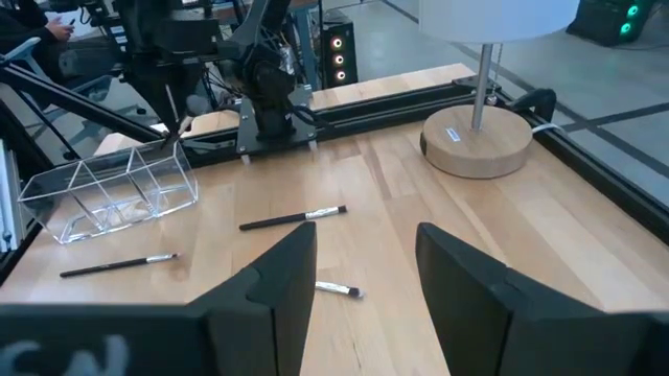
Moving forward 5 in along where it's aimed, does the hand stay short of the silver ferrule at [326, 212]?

Yes

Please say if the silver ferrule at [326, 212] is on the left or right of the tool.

Left

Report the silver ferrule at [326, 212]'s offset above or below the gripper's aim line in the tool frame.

4.8 in down

